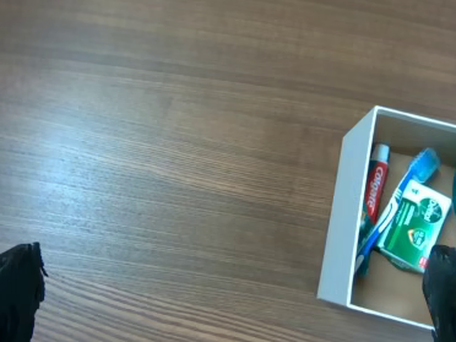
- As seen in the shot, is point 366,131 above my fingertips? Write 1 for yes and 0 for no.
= 1
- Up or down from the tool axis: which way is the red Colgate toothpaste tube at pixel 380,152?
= down
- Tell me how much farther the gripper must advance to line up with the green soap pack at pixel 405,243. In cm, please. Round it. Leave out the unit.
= 25
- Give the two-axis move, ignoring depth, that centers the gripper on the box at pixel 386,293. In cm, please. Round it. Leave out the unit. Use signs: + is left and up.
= -16, -28
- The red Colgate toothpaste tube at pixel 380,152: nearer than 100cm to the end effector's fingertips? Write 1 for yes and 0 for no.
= 1
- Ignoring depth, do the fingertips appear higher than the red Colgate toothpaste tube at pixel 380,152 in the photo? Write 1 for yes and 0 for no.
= 0
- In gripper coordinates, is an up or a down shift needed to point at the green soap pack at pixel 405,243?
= down
